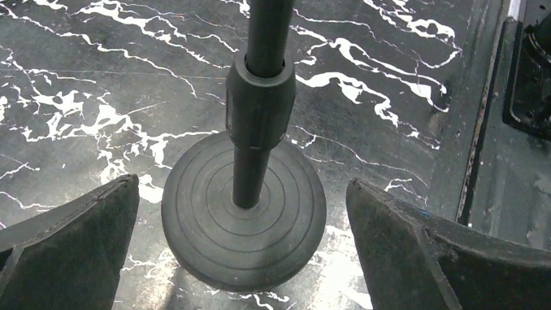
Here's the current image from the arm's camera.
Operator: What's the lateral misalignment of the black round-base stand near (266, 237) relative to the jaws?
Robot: Right by 1.5 centimetres
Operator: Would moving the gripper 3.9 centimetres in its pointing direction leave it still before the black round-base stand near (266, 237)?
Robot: No
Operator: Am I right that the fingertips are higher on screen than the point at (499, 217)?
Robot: Yes
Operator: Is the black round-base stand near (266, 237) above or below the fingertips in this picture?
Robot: Below
